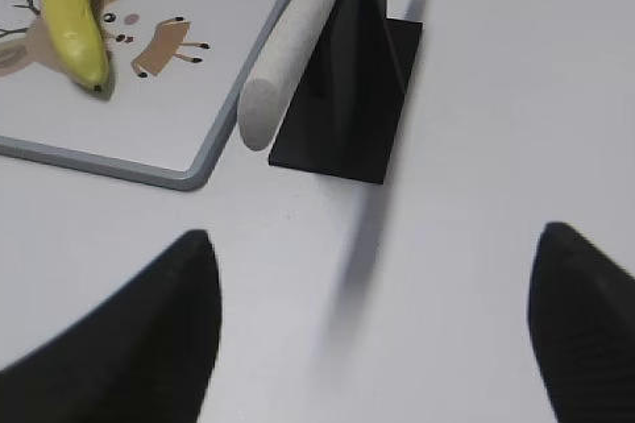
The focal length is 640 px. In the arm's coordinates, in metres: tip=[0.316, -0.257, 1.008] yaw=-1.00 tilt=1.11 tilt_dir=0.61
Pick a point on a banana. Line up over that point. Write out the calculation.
Banana: at (78, 1)
Spot straight below the gripper: below the picture
Error right in the picture ~ -0.222 m
Error up in the picture ~ 0.321 m
Picture right, in the arm's axes = (cos(yaw), sin(yaw)) = (cos(-1.00), sin(-1.00)) = (0.540, -0.841)
Picture up, in the arm's axes = (-sin(yaw), cos(yaw)) = (0.841, 0.540)
Move = error right * picture right + error up * picture up = -0.222 * (0.540, -0.841) + 0.321 * (0.841, 0.540) = (0.150, 0.360) m
Goal = tip + move = (0.316, -0.257) + (0.150, 0.360) = (0.466, 0.103) m
Length of the move = sqrt(0.150**2 + 0.360**2) = 0.390 m
Lined up before the move (within 0.02 m)? 0.390 >= 0.02, so no
